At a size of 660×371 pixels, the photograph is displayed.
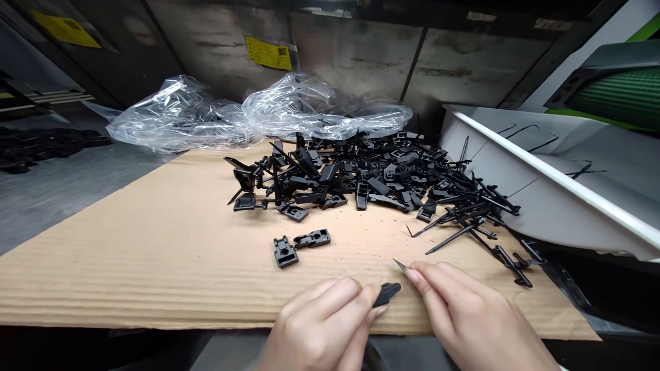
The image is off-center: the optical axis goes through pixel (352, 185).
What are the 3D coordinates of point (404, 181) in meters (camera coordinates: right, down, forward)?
(0.080, -0.008, 0.254)

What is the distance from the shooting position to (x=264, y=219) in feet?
0.70

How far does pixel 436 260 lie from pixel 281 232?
0.611ft

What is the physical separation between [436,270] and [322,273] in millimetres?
109

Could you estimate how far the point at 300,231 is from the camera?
0.20m

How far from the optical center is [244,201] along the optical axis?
0.20 meters

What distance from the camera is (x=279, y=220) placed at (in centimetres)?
21.4

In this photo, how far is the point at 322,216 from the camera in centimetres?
22.4

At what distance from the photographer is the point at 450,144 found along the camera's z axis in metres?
0.39

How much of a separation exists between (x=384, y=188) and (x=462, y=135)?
0.26 meters

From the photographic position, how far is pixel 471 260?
191mm

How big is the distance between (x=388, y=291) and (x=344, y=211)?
0.408 feet

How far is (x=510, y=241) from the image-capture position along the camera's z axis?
218 mm

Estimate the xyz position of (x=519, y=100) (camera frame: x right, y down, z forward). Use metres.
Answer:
(0.430, -0.291, 0.423)

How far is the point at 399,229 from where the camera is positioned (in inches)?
8.53

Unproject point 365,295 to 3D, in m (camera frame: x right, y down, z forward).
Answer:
(0.010, 0.114, 0.127)

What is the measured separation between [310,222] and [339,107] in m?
0.39
